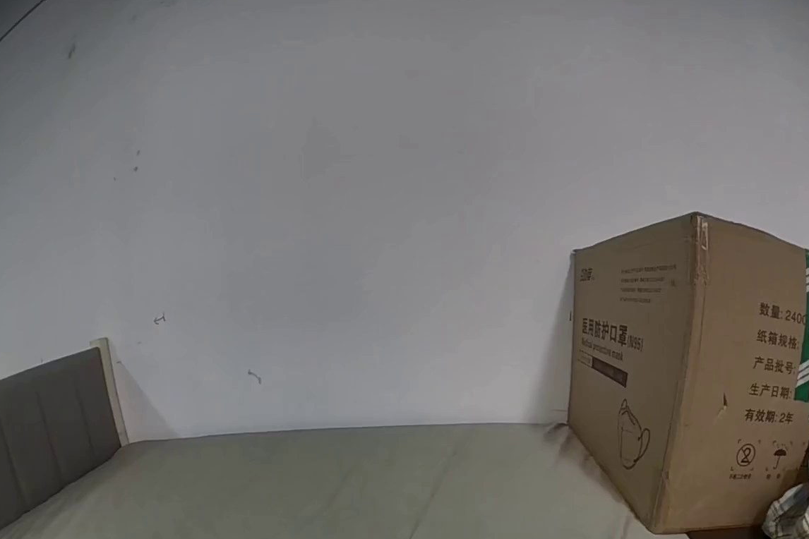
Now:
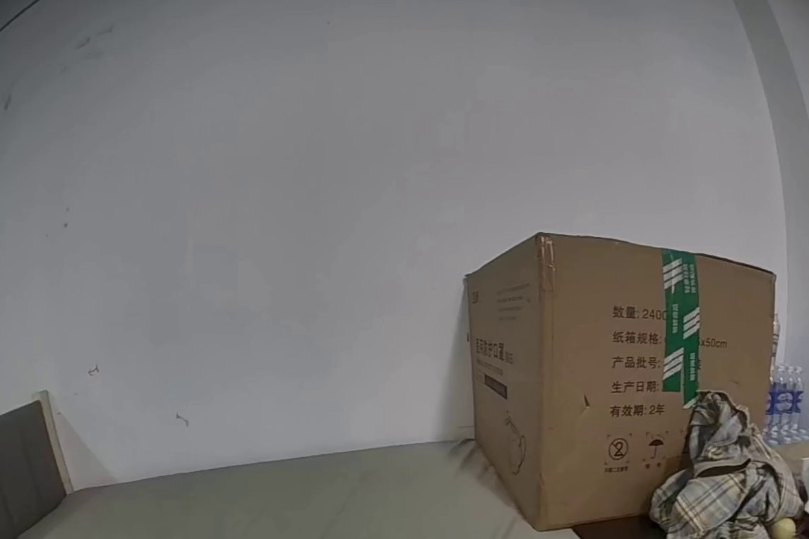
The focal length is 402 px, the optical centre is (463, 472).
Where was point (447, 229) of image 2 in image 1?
[556, 200]
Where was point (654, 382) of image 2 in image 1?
[787, 389]
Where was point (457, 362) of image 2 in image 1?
[558, 342]
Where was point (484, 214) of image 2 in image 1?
[596, 188]
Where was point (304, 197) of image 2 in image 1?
[403, 151]
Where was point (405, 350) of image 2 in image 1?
[504, 323]
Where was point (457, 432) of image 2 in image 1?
[550, 415]
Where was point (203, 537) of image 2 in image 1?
[272, 508]
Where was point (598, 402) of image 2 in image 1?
[736, 403]
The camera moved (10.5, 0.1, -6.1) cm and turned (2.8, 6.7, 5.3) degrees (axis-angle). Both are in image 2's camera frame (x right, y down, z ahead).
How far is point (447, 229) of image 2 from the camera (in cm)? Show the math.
In image 1: (556, 200)
Lens distortion: too large to triangulate
Estimated depth ~ 87.4 cm
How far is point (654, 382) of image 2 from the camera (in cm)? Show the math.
In image 1: (787, 389)
Lens distortion: too large to triangulate
Estimated depth ~ 55.7 cm
